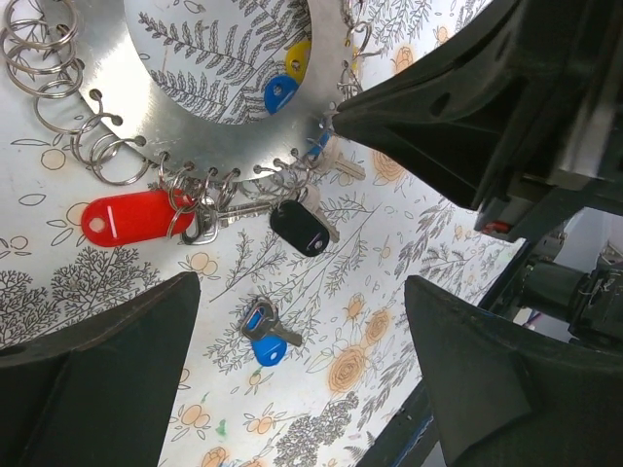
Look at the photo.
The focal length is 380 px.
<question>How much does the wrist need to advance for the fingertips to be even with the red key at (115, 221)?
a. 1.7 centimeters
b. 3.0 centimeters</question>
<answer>b.</answer>
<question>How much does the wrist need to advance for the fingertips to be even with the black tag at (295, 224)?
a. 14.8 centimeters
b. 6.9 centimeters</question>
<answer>b.</answer>
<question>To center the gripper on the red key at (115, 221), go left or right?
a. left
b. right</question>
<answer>a.</answer>
